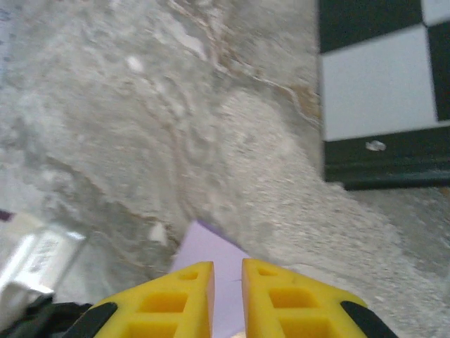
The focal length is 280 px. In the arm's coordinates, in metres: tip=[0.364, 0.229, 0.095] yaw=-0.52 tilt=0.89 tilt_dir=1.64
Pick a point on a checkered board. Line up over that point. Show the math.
Checkered board: pixel (384, 48)
Going straight down, the gripper lands at: (307, 259)
Offset right in the picture ≈ 0.056 m
Offset up in the picture ≈ 0.085 m
Picture right, in the arm's axes = (cos(yaw), sin(yaw)) = (cos(-0.52), sin(-0.52)) = (0.868, -0.497)
Picture up, in the arm's axes = (-sin(yaw), cos(yaw)) = (0.497, 0.868)
Move = offset right × picture right + offset up × picture up = 0.056 × (0.868, -0.497) + 0.085 × (0.497, 0.868) = (0.091, 0.046) m
Goal = tip + move = (0.364, 0.229) + (0.091, 0.046) = (0.455, 0.275) m
Distance to move = √(0.091² + 0.046²) = 0.102 m
Lined up already (within 0.02 m)? 0.102 ≥ 0.02, so no
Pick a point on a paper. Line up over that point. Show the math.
Paper: pixel (204, 244)
Going straight down, the gripper lands at: (307, 259)
Offset right in the picture ≈ -0.076 m
Offset up in the picture ≈ 0.010 m
Picture right, in the arm's axes = (cos(yaw), sin(yaw)) = (cos(-0.52), sin(-0.52)) = (0.868, -0.497)
Picture up, in the arm's axes = (-sin(yaw), cos(yaw)) = (0.497, 0.868)
Move = offset right × picture right + offset up × picture up = -0.076 × (0.868, -0.497) + 0.010 × (0.497, 0.868) = (-0.061, 0.046) m
Goal = tip + move = (0.364, 0.229) + (-0.061, 0.046) = (0.303, 0.275) m
Distance to move = √((-0.061)² + 0.046²) = 0.076 m
Lined up already (within 0.02 m)? 0.076 ≥ 0.02, so no
